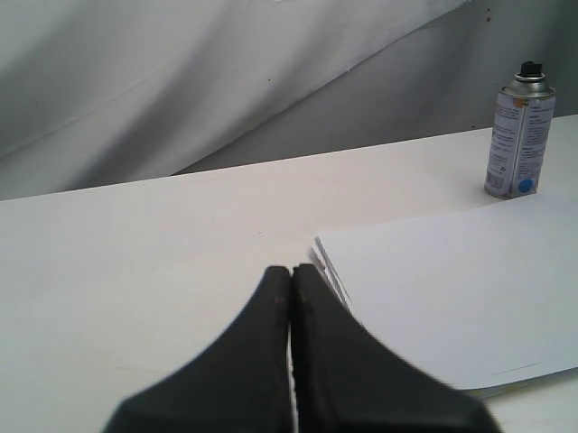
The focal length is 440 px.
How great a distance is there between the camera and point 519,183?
0.541 meters

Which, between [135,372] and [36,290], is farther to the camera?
[36,290]

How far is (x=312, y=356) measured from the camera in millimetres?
74

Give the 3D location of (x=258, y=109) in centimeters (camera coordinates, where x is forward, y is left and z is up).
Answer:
(96.8, 6.3, 18.9)

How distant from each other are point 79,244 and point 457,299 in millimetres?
424

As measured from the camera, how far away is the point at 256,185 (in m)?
0.641

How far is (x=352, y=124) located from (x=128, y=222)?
0.637 meters

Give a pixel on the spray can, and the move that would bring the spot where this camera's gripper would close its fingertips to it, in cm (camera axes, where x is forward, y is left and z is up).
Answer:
[519, 135], offset (39.3, -26.4, 10.1)

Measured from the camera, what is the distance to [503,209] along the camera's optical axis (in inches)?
20.79

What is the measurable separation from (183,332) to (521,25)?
1.037 m

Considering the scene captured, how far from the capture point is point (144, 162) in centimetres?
94.8

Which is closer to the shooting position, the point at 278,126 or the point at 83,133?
the point at 83,133

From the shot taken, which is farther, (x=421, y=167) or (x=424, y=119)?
(x=424, y=119)

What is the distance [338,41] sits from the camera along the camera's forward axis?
0.943 meters

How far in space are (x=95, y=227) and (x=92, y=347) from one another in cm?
21.9

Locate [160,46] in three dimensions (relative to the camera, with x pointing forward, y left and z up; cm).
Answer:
(84.0, 23.9, 28.2)

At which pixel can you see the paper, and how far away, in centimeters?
(452, 289), 41.4 centimeters

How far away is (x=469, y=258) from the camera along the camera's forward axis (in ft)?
1.481

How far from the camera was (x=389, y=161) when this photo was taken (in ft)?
2.227
